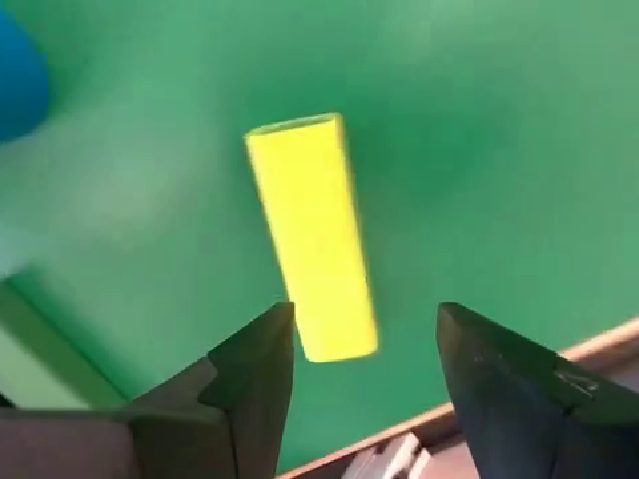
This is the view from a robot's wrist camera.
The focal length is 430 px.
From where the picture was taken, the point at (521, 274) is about 14cm away.
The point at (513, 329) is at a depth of 15cm.
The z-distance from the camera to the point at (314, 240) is 12cm.
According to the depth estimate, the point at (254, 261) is 14cm from the camera.
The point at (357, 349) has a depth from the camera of 14cm.
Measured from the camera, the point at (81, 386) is 16cm away.
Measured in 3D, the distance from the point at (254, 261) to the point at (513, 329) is 9cm.
